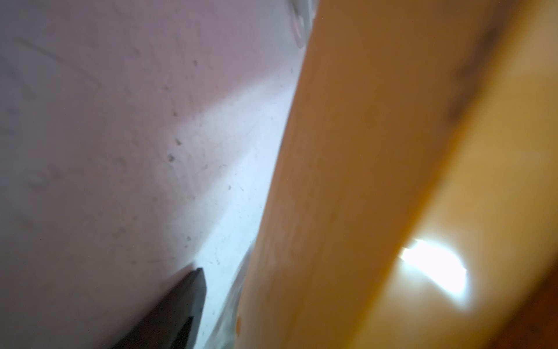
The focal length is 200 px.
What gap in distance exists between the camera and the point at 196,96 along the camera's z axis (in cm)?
7.8

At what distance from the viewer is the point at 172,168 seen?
2.85 inches

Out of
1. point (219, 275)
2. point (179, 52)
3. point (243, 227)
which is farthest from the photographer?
point (243, 227)

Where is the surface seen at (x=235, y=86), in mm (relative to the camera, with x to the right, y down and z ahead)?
(-24, -42, 102)

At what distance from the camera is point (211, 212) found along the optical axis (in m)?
0.101

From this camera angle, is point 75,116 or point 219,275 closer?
point 75,116

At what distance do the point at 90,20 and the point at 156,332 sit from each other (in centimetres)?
8.2

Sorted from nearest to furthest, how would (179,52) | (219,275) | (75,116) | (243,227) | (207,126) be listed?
(75,116)
(179,52)
(207,126)
(219,275)
(243,227)

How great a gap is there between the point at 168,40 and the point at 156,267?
7.4 cm

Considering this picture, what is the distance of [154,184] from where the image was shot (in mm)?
66

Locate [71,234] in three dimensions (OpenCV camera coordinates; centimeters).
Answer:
(-5.1, 1.4, 4.7)

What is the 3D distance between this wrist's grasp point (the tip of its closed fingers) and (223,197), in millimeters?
51

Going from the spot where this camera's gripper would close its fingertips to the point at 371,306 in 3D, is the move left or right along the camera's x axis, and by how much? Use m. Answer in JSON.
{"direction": "right", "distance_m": 0.023}

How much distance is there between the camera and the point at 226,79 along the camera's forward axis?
9.4 cm

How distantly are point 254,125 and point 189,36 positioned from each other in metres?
0.064

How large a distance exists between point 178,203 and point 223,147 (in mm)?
35

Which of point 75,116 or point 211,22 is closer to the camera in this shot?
point 75,116

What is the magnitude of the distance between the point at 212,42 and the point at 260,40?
4.9 centimetres

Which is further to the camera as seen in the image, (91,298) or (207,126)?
(207,126)

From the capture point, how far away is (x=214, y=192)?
101 millimetres

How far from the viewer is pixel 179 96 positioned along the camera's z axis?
70 millimetres

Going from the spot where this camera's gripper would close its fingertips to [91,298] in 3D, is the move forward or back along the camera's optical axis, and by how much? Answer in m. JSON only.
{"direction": "back", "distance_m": 0.042}

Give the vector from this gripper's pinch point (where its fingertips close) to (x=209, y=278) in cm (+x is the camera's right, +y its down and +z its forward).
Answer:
(-4.0, 0.6, 1.5)

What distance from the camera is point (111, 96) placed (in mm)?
50

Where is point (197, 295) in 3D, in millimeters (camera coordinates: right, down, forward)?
(-39, 55, 92)

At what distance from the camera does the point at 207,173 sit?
0.092m

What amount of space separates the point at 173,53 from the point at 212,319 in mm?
134
